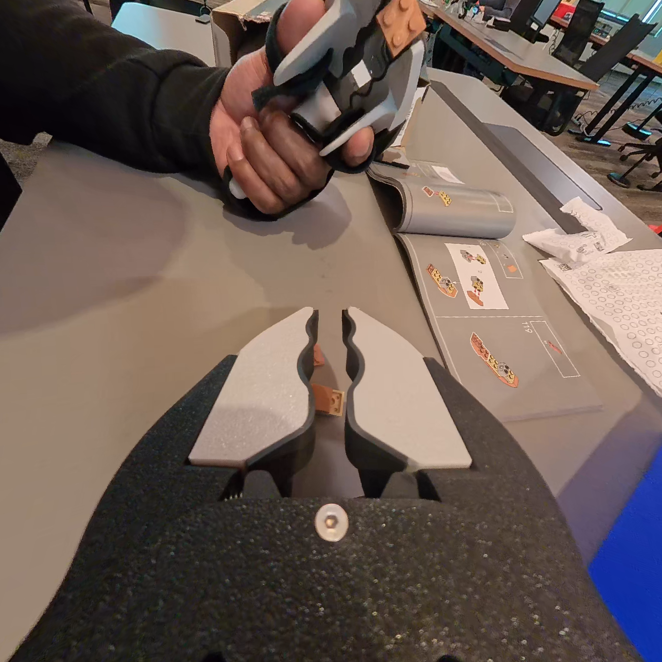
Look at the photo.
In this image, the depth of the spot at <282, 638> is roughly 0.04 meters.
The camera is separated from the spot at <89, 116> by 0.23 meters.
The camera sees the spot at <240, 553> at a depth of 0.05 meters.
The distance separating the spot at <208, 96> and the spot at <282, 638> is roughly 0.32 meters.
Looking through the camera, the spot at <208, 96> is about 0.23 meters away.
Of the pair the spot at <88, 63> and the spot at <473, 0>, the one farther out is the spot at <473, 0>.
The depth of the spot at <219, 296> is 0.20 meters.
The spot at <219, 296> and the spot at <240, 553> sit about 0.18 meters from each other.
